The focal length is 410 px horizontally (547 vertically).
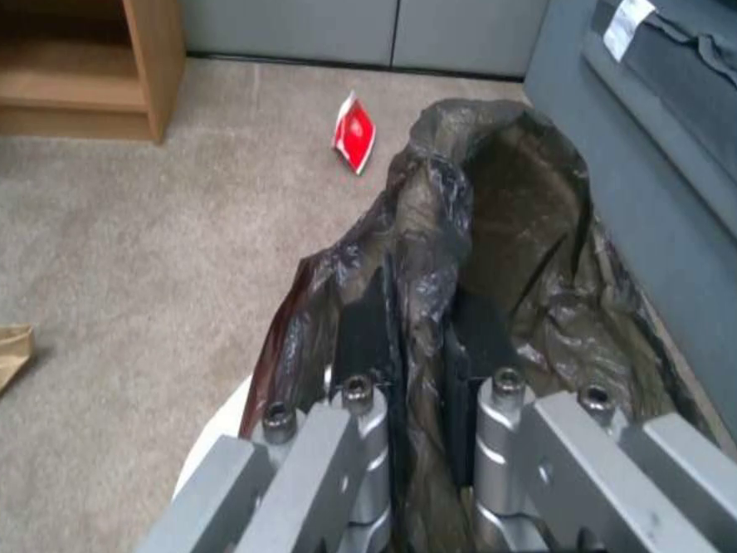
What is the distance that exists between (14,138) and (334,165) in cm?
63.4

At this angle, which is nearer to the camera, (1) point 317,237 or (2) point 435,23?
(1) point 317,237

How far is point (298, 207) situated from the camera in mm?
818

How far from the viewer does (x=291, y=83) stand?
1.088m

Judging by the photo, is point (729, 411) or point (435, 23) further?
point (435, 23)

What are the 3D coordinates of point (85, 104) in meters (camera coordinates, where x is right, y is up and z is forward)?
(-0.556, 0.254, 0.803)

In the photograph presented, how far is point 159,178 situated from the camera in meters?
0.809

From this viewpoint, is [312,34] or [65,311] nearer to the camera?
[65,311]

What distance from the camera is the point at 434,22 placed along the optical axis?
3.751ft

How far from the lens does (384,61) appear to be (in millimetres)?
1188

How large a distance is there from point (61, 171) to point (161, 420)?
0.488m

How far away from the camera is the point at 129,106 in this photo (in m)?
0.822

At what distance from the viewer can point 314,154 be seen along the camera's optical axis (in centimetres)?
92.4

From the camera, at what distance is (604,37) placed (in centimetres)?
86.8

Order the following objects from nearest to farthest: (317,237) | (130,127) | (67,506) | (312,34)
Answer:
(67,506)
(317,237)
(130,127)
(312,34)

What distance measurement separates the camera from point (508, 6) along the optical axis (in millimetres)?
1138

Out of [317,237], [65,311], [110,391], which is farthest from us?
[317,237]

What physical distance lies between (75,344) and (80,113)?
0.423 m

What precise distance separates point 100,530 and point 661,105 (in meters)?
1.001

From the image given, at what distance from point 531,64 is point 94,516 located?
125.4 centimetres

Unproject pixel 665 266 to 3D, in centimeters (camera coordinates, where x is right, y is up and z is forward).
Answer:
(55.9, 1.5, 75.2)

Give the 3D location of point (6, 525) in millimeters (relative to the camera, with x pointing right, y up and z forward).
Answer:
(-408, -210, 461)

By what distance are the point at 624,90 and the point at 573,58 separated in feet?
0.700
